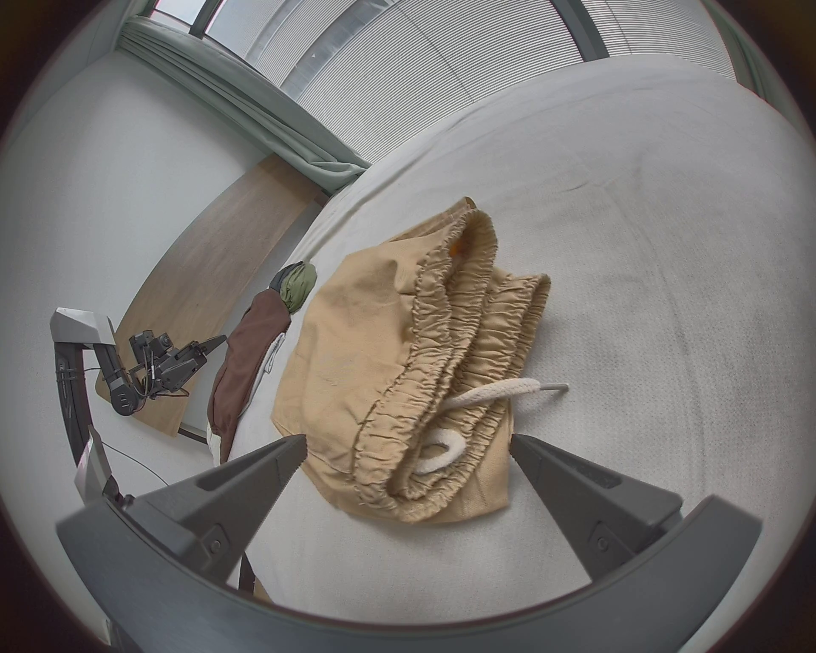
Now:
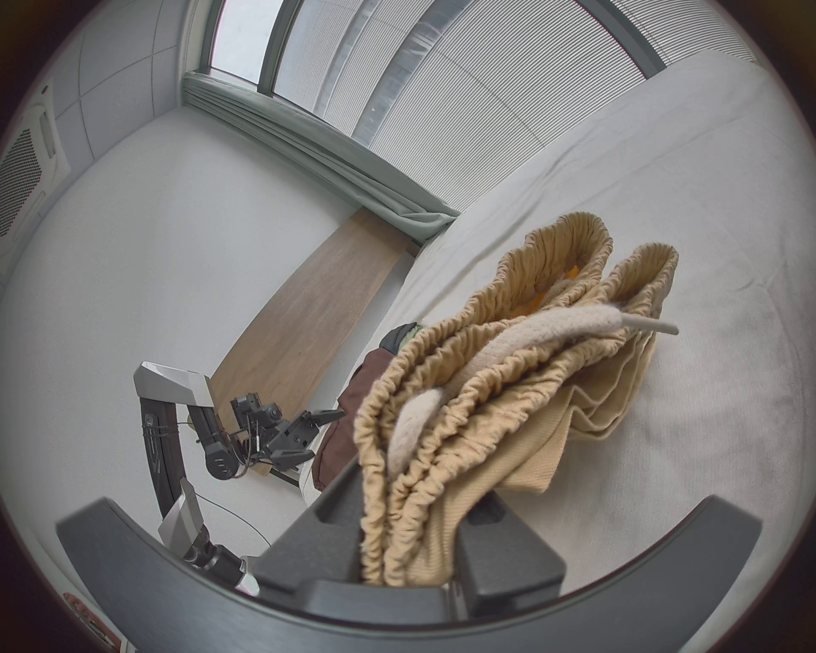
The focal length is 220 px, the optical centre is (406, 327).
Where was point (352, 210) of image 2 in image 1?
[262, 156]
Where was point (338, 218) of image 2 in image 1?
[245, 164]
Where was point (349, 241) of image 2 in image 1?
[254, 188]
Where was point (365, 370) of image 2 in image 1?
[252, 310]
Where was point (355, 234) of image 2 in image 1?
[261, 181]
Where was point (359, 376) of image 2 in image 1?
[246, 316]
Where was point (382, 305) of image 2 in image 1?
[284, 254]
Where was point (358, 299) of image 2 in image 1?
[259, 248]
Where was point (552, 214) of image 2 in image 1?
[433, 158]
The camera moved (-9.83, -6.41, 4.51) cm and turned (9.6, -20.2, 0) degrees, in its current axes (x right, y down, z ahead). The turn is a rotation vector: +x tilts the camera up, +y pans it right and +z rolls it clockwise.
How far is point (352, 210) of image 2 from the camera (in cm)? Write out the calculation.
Match in image 1: (262, 156)
Lens distortion: too large to triangulate
Depth ~ 127.6 cm
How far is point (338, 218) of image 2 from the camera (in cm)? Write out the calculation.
Match in image 1: (245, 164)
Lens distortion: too large to triangulate
Depth ~ 121.1 cm
